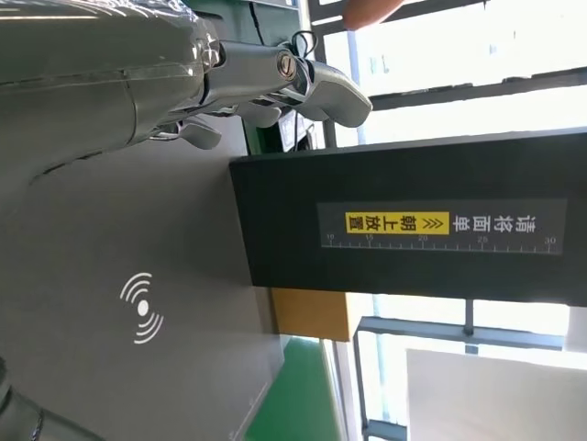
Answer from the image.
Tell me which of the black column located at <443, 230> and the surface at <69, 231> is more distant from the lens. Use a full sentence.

Given the black column located at <443, 230> and the surface at <69, 231>, the farther one from the lens is the black column located at <443, 230>.

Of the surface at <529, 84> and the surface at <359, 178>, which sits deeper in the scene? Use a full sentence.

Of the surface at <529, 84> and the surface at <359, 178>, the more remote from the camera is the surface at <529, 84>.

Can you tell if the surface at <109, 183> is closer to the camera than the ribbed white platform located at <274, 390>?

There isn't a ribbed white platform in this view.

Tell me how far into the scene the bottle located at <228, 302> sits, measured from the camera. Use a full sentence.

I can't see the bottle here.

